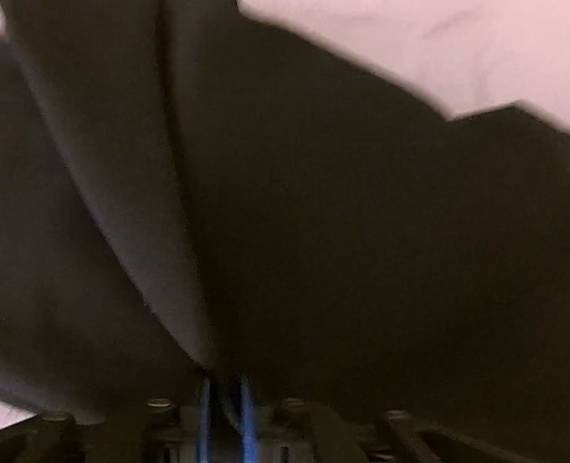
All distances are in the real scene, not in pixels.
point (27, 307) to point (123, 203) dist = 2 inches
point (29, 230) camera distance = 6 inches
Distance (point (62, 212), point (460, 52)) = 12 inches
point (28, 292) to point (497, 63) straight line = 14 inches
